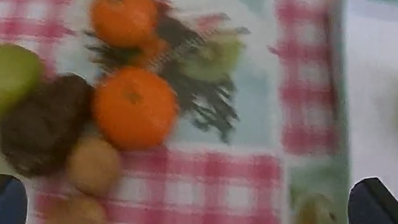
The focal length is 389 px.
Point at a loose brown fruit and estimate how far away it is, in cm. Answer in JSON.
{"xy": [45, 126], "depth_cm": 16.4}
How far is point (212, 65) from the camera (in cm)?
21.5
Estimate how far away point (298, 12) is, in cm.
23.2
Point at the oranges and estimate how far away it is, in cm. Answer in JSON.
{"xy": [135, 117], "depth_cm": 16.8}
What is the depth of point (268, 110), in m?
0.204
